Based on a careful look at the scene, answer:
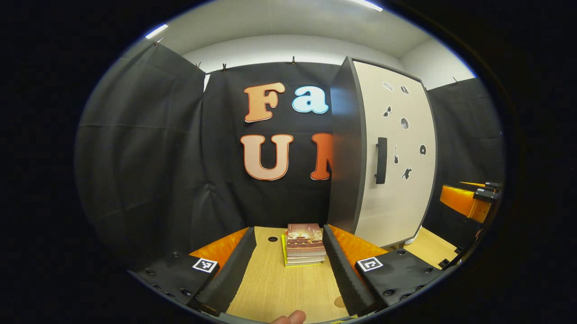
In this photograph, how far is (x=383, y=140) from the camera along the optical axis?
1.115 feet

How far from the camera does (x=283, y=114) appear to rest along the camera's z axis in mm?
870

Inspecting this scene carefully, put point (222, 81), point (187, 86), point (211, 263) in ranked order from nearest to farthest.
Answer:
1. point (211, 263)
2. point (187, 86)
3. point (222, 81)

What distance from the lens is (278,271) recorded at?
1.495 feet

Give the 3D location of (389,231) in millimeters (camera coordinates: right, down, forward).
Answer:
(393, 296, 393)

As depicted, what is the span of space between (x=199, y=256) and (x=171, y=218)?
2.476 feet

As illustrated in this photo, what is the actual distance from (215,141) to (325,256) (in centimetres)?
99.3

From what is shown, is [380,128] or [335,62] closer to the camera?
[380,128]

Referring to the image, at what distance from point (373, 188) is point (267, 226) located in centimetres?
78.3

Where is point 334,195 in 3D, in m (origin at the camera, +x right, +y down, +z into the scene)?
(0.226, 0.171, 0.658)

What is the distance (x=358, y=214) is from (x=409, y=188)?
22.9cm

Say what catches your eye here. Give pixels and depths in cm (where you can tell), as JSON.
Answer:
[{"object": "table", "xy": [280, 288]}, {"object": "cabinet", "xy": [387, 153], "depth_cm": 36.5}]

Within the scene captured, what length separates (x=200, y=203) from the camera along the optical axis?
2.474 ft

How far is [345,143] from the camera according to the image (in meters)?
0.52

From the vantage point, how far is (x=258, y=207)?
0.92 meters

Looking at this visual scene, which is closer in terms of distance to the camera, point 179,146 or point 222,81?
point 179,146

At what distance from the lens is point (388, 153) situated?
1.197 feet

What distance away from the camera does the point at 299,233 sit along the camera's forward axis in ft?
2.10
